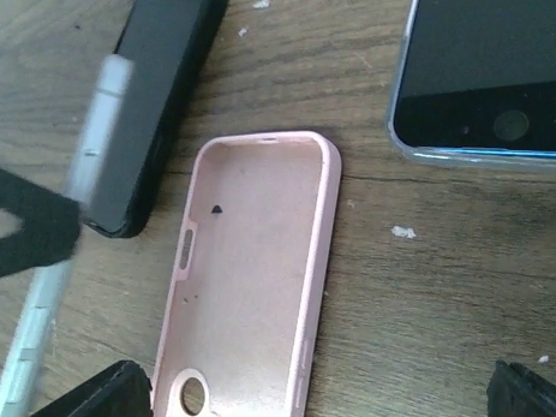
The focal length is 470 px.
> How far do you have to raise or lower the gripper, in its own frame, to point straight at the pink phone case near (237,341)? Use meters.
down 0.061 meters
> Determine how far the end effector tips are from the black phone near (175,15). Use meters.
around 0.235 meters
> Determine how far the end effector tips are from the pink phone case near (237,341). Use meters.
around 0.114 meters
